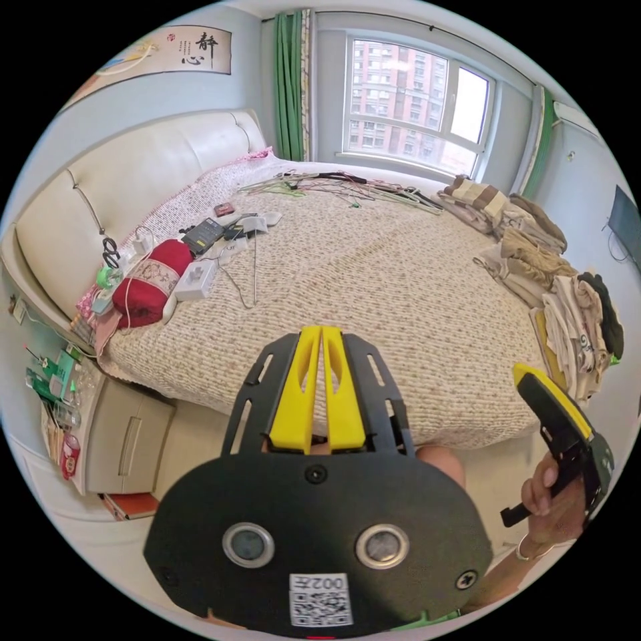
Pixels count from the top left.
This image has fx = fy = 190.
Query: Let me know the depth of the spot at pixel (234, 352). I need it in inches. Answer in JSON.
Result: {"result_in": 13.2}
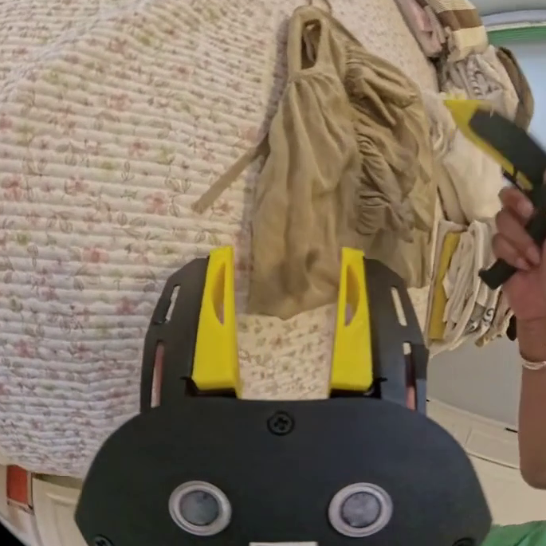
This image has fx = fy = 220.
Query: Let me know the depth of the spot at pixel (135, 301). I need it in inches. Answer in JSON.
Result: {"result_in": 5.7}
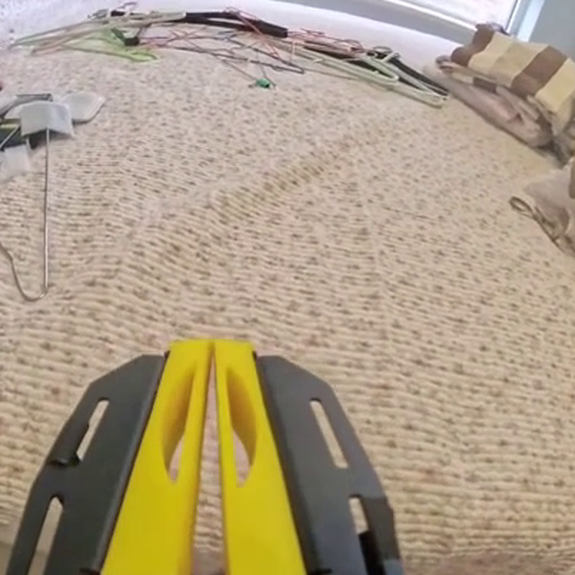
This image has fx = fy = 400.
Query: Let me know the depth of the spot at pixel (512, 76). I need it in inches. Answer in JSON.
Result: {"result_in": 34.3}
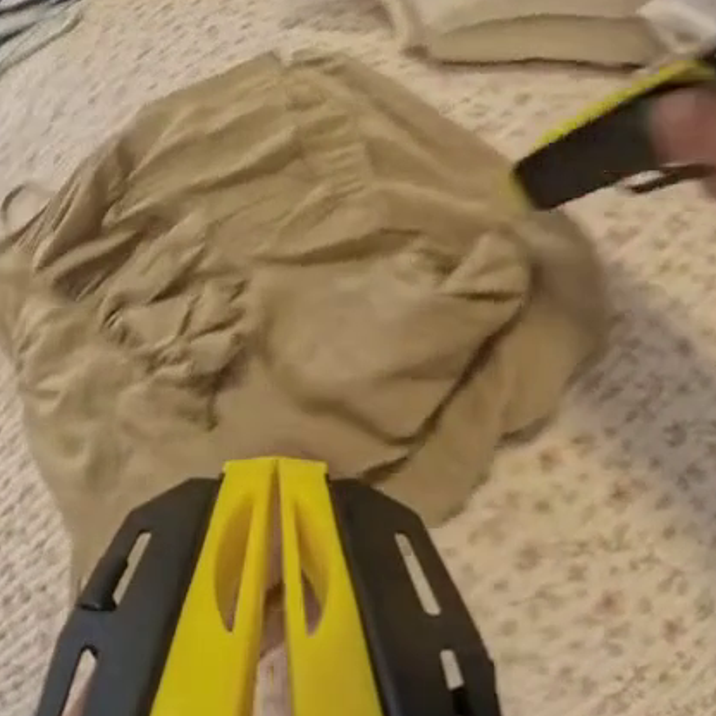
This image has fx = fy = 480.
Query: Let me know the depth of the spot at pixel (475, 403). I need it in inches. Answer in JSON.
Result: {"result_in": 9.6}
